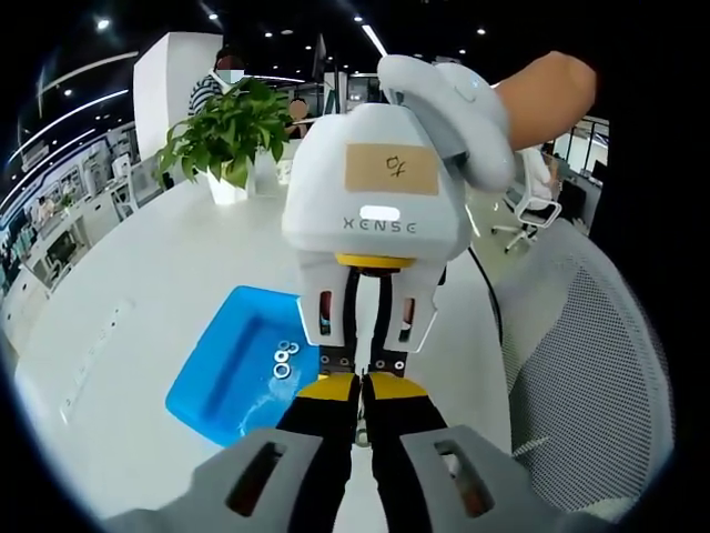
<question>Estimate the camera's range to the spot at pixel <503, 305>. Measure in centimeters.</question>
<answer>29.6</answer>
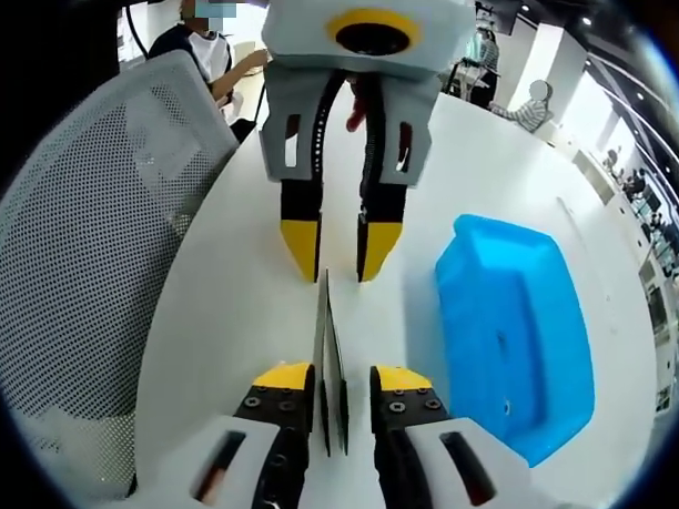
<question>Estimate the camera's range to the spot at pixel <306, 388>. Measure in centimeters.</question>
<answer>8.4</answer>
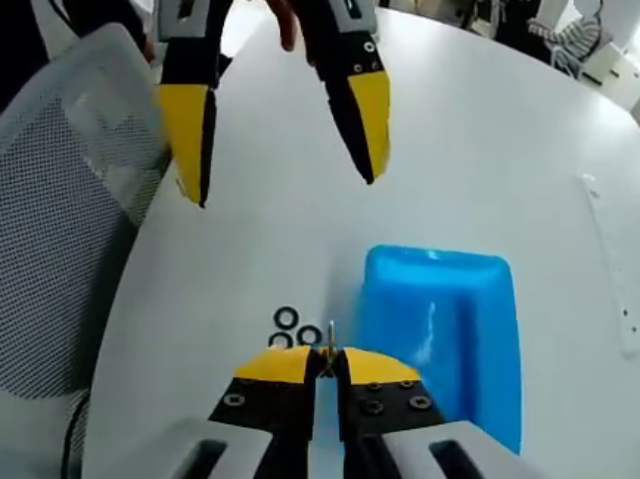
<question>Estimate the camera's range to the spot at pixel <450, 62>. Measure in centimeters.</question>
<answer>47.4</answer>
